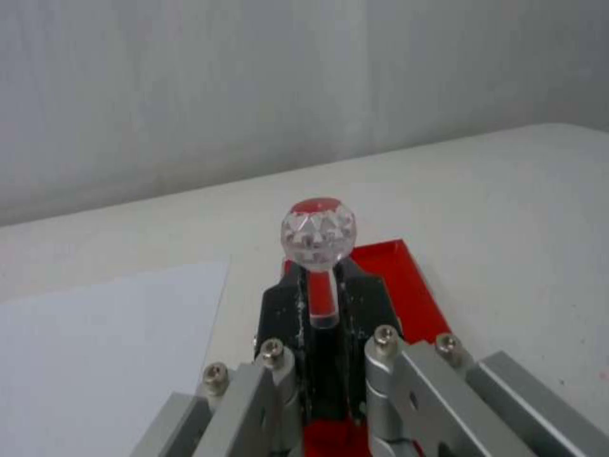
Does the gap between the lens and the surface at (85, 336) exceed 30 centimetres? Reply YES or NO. NO
